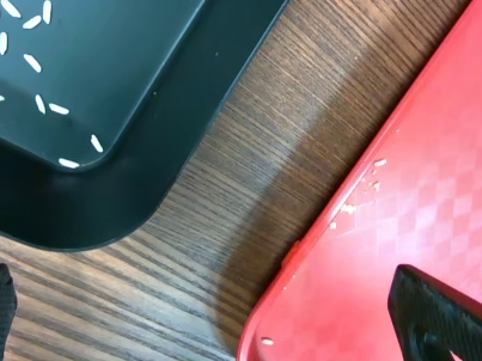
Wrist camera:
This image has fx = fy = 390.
the red tray near (469, 194) distance (gripper tips) = 7 inches
sideways offset of the black bin near (132, 62) from fingertips = left by 1 inch
camera range to the black bin near (132, 62) = 5 inches
